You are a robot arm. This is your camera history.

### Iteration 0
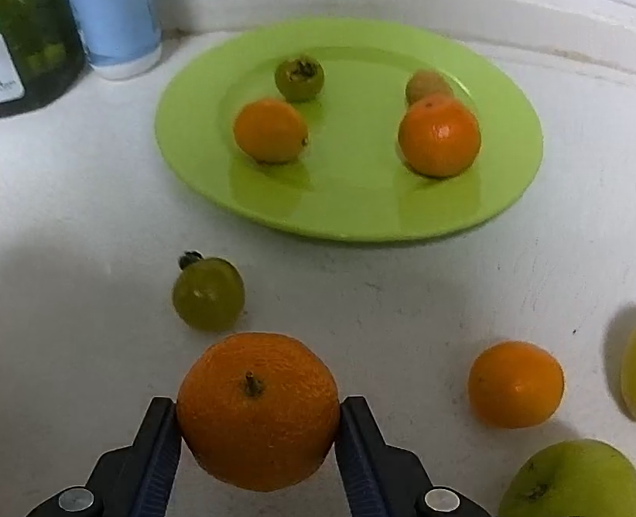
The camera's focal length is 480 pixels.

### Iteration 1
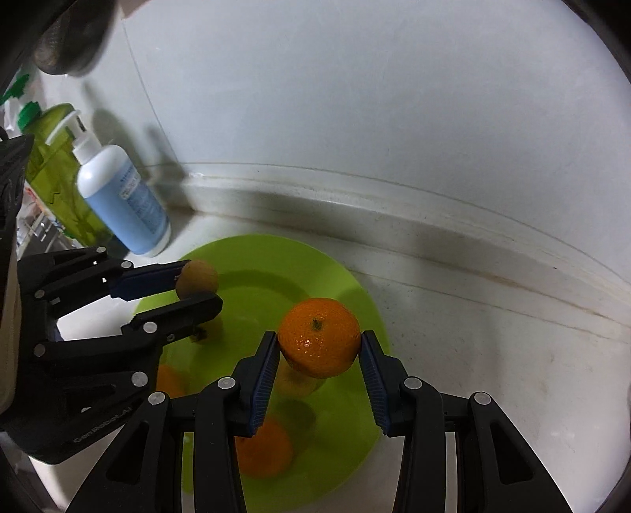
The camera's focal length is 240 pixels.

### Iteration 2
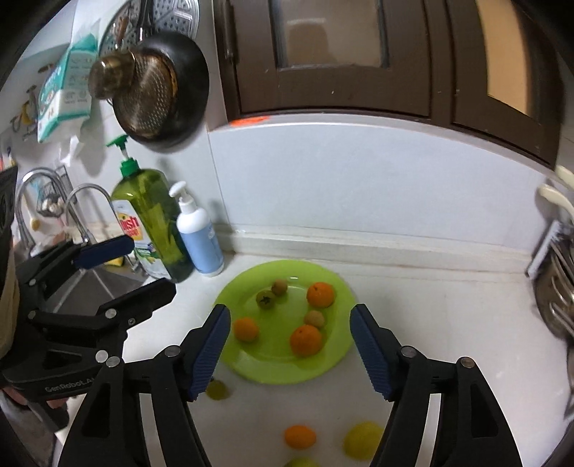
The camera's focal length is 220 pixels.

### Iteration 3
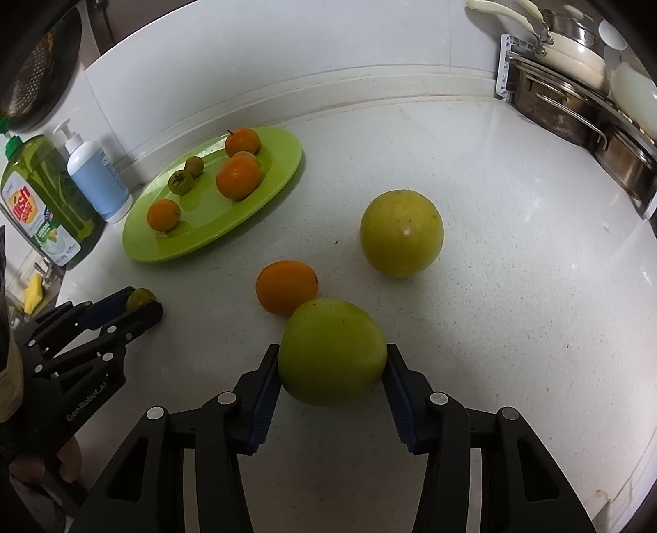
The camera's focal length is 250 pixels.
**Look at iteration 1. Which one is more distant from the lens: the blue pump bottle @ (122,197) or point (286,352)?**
The blue pump bottle @ (122,197).

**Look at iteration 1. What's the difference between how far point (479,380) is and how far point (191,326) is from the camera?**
3.6 centimeters.

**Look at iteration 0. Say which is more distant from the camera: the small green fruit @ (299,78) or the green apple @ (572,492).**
The small green fruit.

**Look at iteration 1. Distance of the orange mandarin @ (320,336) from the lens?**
10.4 centimeters.

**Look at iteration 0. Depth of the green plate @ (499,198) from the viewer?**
21.2 centimeters.

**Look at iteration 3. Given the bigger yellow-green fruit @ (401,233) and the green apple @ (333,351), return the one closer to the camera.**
The green apple.

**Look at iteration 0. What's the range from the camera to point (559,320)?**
19.3 centimeters.

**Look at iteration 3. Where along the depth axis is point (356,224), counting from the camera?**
18.6 centimeters.

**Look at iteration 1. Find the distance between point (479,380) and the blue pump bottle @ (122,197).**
34.1 centimeters.

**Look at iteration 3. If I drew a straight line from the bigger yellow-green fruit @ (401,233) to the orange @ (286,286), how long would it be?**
6.6 centimeters.

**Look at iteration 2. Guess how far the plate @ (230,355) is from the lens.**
26.7 centimeters.

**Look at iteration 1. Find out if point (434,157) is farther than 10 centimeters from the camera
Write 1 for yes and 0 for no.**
1

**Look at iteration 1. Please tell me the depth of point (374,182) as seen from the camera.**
17.4 centimeters.

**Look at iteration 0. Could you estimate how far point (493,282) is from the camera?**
20.5 centimeters.

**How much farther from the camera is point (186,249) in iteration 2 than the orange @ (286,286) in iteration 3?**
26.2 centimeters.

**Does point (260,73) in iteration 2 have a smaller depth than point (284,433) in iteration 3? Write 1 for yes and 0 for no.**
0

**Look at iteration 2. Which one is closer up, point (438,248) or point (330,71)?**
Point (330,71).

